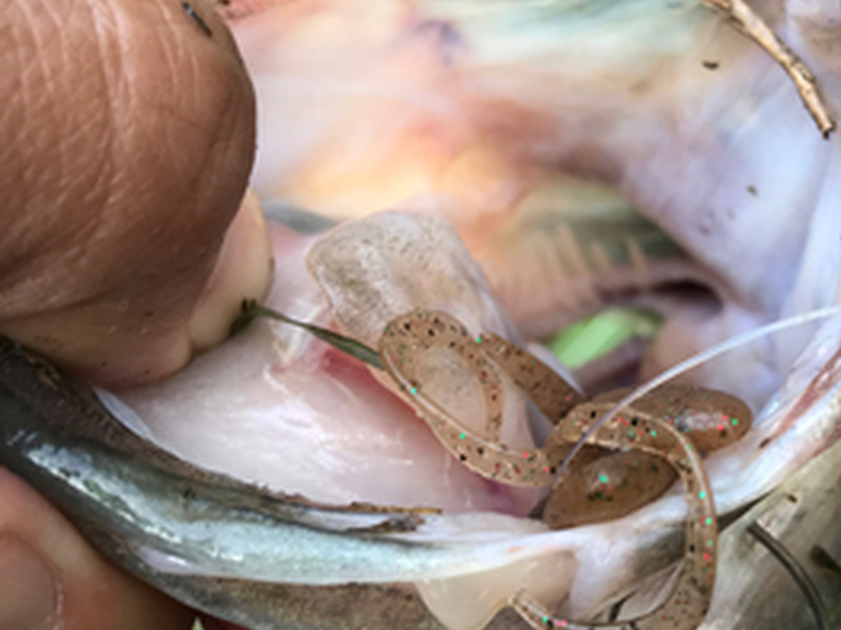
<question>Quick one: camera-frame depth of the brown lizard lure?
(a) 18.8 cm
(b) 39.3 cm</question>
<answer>(a) 18.8 cm</answer>
